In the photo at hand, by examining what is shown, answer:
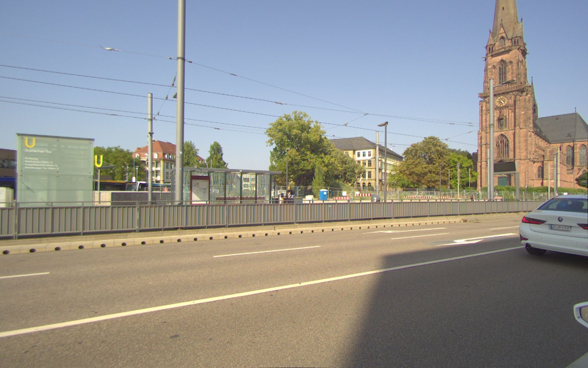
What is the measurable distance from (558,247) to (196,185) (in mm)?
19046

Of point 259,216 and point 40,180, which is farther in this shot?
point 40,180

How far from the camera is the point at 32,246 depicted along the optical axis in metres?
7.67

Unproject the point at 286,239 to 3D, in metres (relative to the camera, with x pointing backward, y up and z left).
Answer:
(-9.53, -1.62, 0.32)

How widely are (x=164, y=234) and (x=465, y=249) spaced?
8678 millimetres

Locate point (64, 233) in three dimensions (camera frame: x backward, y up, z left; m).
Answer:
(-8.71, -1.30, 6.68)

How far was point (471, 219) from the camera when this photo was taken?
683 inches

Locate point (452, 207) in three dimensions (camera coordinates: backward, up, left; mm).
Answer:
(-17891, -1215, -9293)

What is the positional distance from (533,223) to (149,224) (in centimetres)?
1008

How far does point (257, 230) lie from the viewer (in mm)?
10958

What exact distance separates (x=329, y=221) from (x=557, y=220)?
837cm

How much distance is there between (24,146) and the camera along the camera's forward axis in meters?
16.2

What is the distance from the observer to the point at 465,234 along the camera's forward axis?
10.6 metres

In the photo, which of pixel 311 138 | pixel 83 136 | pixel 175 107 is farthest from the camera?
pixel 311 138

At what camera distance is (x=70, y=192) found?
57.4 feet

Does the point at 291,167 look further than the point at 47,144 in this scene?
Yes

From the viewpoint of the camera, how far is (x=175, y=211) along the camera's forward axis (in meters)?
9.97

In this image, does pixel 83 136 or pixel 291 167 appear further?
pixel 291 167

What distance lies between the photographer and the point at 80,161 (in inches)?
697

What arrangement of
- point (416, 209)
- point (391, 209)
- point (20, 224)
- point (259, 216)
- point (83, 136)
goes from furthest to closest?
point (83, 136)
point (416, 209)
point (391, 209)
point (259, 216)
point (20, 224)

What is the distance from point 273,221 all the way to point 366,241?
442 cm

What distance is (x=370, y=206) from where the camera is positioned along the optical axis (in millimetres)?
14465

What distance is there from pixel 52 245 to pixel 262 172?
16.1 m
